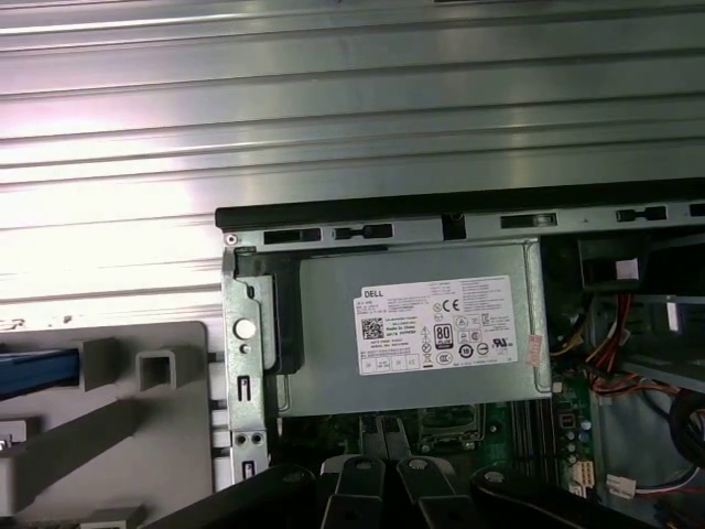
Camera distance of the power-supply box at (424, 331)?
8.4 in

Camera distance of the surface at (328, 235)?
8.1 in

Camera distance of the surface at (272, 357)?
7.8 in

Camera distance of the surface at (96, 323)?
14.6 in

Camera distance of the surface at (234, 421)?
7.7 in

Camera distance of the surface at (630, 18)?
15.2 in

